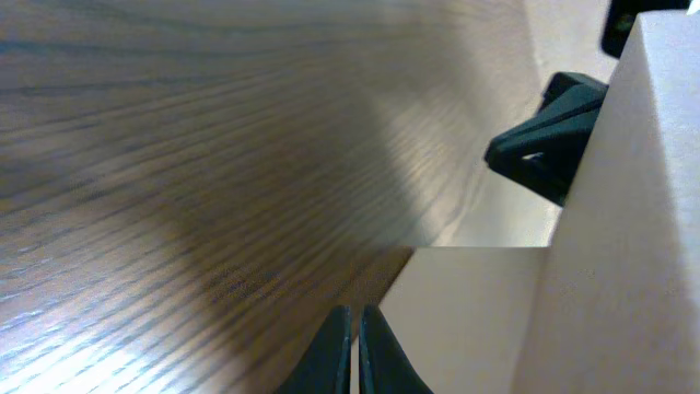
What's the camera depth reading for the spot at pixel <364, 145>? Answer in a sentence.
I'd estimate 26.3 centimetres.
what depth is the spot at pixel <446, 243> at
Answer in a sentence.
The depth is 35.1 centimetres.
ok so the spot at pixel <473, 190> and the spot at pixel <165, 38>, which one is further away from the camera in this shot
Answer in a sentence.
The spot at pixel <473, 190> is further away.
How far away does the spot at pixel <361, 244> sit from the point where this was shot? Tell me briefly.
24.9 centimetres.
